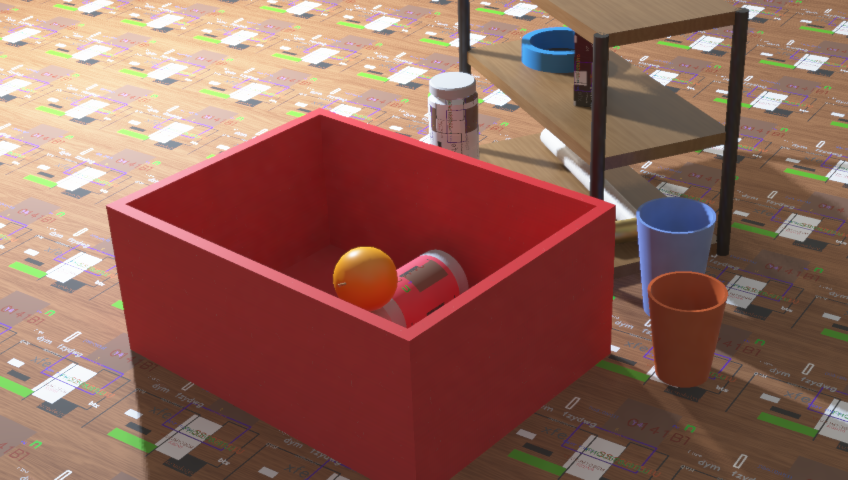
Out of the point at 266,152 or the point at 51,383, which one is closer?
the point at 51,383

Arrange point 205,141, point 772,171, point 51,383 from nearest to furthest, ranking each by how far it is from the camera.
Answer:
point 51,383
point 772,171
point 205,141

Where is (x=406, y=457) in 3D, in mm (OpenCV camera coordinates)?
(-15, 187, 1148)

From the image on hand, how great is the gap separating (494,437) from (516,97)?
1.625ft

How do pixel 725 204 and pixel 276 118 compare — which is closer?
pixel 725 204

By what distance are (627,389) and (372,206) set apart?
0.37 m

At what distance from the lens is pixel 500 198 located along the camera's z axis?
135.9 cm

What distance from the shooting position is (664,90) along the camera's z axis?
1563 millimetres

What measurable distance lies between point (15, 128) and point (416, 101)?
22.82 inches

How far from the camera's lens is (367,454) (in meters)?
1.19

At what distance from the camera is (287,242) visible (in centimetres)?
151.8

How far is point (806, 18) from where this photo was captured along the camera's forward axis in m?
2.20

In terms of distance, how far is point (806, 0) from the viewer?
7.467 ft

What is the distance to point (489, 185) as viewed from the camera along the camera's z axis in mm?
1363

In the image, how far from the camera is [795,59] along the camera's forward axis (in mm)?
2042

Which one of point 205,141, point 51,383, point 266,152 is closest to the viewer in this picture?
point 51,383

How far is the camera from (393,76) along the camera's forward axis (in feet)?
6.70

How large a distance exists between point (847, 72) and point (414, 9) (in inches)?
29.08

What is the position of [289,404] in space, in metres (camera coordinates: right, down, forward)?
(-0.125, 0.153, 1.238)

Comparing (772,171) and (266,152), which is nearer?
(266,152)

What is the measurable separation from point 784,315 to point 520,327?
355mm

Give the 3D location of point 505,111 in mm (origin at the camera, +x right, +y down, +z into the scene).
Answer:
(117, -184, 1909)

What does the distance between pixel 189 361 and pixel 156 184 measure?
18.3 cm
